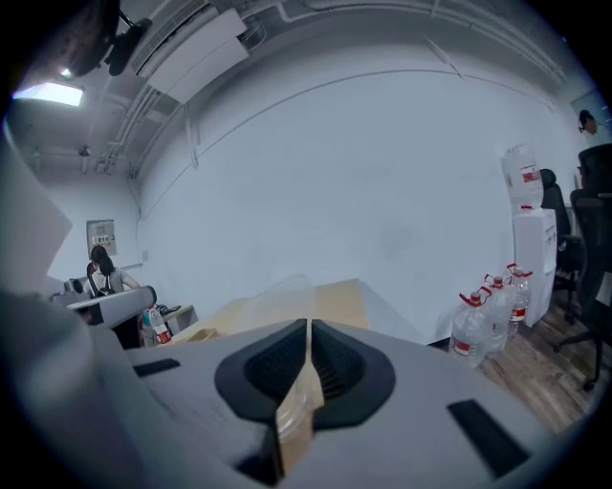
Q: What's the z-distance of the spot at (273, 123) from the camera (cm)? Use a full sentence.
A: Looking through the camera, the spot at (273, 123) is about 85.0 centimeters away.
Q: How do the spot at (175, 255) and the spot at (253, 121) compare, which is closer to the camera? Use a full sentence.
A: Of the spot at (253, 121) and the spot at (175, 255), the one nearer the lens is the spot at (253, 121).
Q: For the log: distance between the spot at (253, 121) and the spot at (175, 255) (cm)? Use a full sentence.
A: distance from the spot at (253, 121) to the spot at (175, 255) is roughly 158.0 centimeters
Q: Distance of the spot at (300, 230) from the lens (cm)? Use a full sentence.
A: The spot at (300, 230) lies at roughly 90.6 centimeters from the camera.
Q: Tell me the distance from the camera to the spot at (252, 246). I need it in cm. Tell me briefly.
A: The depth of the spot at (252, 246) is 100.7 centimeters.
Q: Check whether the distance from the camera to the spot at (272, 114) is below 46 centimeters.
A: no
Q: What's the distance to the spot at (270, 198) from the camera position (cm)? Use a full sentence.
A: Judging by eye, the spot at (270, 198) is 92.8 centimeters from the camera.
